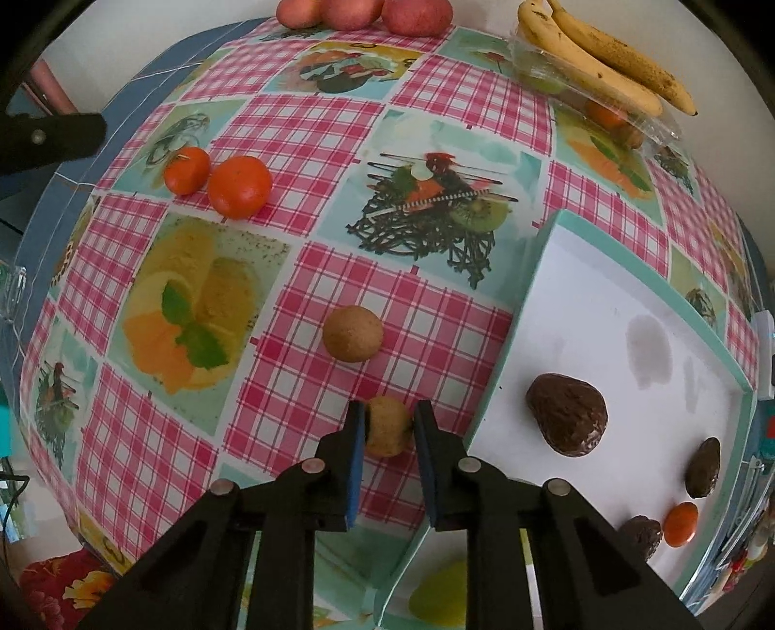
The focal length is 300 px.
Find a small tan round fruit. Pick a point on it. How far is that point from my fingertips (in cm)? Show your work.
Where the fingertips would meet: at (388, 415), depth ≈ 12.9 cm
Small tan round fruit: at (385, 427), depth ≈ 11.3 cm
Ahead = object depth − fingertip depth = 11.3 − 12.9 = -1.6 cm
Right of the fingertips ≈ -0.1 cm
Down from the fingertips ≈ 0.1 cm
Total distance = √(ahead² + right² + down²) = √((-1.6)² + (-0.1)² + 0.1²) = 1.6 cm
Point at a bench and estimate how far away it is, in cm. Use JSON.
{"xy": [435, 126], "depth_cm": 16.7}
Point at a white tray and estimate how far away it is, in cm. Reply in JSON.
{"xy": [605, 291], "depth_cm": 14.6}
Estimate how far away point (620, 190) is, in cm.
15.7
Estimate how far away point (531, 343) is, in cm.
14.1
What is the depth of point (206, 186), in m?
0.164
